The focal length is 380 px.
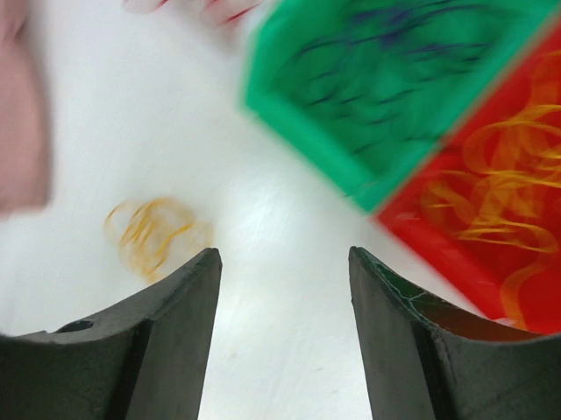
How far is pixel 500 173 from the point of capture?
23.1cm

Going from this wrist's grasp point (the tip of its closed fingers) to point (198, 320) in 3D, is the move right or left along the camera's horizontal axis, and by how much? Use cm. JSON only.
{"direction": "left", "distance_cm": 2.5}

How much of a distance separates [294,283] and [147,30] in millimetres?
241

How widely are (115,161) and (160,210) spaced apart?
6.0 centimetres

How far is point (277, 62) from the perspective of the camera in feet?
0.77

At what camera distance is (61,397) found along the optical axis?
51 millimetres

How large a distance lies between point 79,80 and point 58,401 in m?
0.35

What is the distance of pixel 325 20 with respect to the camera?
235 mm

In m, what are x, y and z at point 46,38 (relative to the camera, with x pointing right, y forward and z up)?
(-0.208, 0.338, 0.153)

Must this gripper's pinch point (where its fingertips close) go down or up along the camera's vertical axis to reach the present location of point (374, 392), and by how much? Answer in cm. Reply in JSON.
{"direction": "down", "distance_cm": 3.4}

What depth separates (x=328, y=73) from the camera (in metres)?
0.27

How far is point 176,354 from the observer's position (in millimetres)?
90

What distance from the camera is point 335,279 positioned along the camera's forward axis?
285mm

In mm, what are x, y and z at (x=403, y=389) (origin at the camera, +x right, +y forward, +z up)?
(26, 79, -38)

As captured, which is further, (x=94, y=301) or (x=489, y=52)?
(x=94, y=301)

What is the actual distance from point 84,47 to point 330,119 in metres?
0.23

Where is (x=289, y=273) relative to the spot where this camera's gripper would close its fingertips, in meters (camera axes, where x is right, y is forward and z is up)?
(0.006, 0.144, -0.032)

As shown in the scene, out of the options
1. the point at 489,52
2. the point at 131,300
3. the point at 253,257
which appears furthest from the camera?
the point at 253,257

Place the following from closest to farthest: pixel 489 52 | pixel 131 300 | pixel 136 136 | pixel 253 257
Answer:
pixel 131 300, pixel 489 52, pixel 253 257, pixel 136 136

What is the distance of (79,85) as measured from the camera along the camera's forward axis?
1.092 feet

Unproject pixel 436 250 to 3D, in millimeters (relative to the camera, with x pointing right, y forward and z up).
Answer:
(100, 238, -26)

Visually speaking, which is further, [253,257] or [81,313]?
[81,313]

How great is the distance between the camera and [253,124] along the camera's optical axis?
11.68 inches

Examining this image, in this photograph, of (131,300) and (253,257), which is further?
(253,257)

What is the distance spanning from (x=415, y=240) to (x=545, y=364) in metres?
0.21

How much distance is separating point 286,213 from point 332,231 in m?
0.04

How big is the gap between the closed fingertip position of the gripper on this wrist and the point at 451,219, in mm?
140
